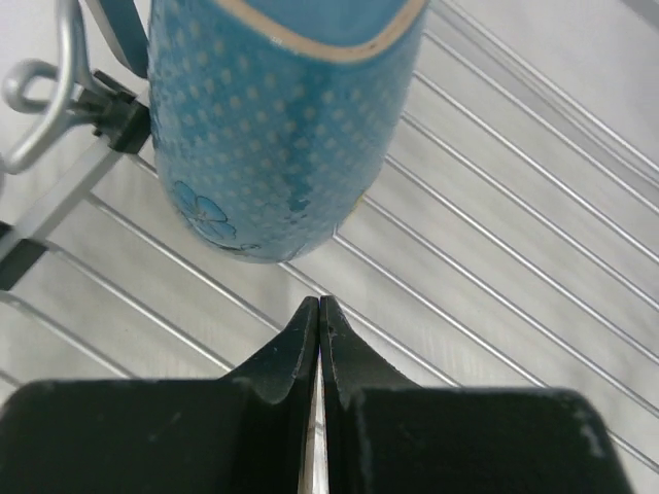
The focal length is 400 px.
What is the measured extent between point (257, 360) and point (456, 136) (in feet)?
0.626

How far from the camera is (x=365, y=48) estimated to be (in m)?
0.076

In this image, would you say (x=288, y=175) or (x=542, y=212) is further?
(x=542, y=212)

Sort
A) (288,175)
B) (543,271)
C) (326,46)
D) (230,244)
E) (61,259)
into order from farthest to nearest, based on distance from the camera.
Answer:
(543,271), (61,259), (230,244), (288,175), (326,46)

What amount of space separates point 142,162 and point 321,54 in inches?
6.11

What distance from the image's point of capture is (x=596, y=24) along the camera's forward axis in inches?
10.27

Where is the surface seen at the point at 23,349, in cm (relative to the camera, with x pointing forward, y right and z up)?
(18.1, -13.9, -4.5)

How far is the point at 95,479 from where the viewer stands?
2.9 centimetres

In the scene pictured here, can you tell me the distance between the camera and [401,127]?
8.88 inches

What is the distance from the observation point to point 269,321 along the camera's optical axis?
0.654 feet

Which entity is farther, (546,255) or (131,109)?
(546,255)

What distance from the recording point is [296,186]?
0.345 ft

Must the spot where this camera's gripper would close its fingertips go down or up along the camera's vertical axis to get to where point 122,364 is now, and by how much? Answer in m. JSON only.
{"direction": "down", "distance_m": 0.033}

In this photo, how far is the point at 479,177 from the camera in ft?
0.756

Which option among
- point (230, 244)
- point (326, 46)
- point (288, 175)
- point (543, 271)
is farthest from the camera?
point (543, 271)

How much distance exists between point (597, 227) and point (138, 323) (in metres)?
0.261

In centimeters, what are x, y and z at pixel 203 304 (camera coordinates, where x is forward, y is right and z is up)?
(19.6, -6.1, -2.6)

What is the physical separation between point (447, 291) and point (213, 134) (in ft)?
0.532

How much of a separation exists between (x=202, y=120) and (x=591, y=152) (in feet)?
0.810

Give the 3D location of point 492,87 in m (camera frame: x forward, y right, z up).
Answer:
(0.239, 0.097, 0.097)

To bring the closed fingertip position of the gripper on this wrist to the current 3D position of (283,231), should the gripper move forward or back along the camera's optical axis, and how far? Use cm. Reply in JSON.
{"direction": "back", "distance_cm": 2.3}

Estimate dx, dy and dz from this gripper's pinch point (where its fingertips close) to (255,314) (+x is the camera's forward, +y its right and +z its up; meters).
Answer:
(0.049, -0.032, -0.011)

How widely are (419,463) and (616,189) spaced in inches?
10.99

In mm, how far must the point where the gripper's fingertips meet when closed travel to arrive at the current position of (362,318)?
64

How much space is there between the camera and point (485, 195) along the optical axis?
230 mm

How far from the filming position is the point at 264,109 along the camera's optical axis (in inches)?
3.25
